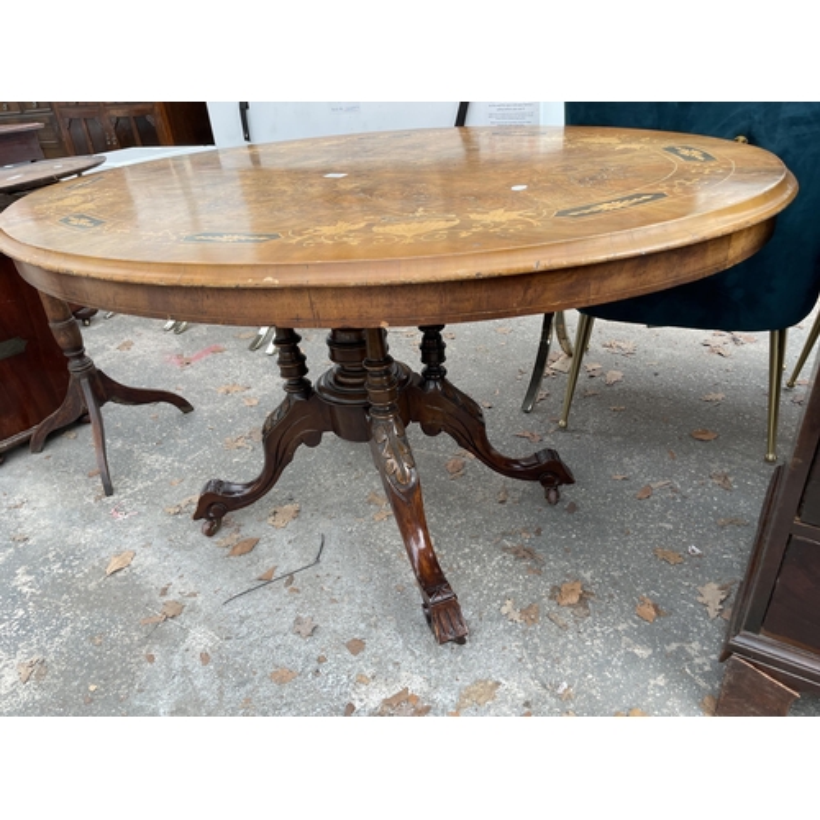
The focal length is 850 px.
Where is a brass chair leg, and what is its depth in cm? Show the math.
Location: (774, 389)
Opposite edges: (771, 463), (778, 330)
Size in pixels = sqrt((778 - 771)^2 + (463 - 330)^2) = 133 px
Real size: about 27.7 cm
Distance from the camera = focal length * real size / size in pixels = 850 * 27.7 / 133 = 177.0 cm
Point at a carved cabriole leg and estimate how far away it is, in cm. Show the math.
Location: (407, 491)
Opposite edges: (368, 330), (446, 642)
Size in pixels = sqrt((446 - 368)^2 + (642 - 330)^2) = 322 px
Real size: about 57.3 cm
Distance from the camera = focal length * real size / size in pixels = 850 * 57.3 / 322 = 151.3 cm
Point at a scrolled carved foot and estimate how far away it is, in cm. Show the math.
Location: (445, 617)
Opposite edges: (435, 592), (460, 643)
Size in pixels = sqrt((460 - 435)^2 + (643 - 592)^2) = 57 px
Real size: about 10.1 cm
Distance from the camera = focal length * real size / size in pixels = 850 * 10.1 / 57 = 150.6 cm
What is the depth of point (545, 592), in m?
1.608
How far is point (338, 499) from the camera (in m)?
1.906
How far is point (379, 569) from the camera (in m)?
1.695
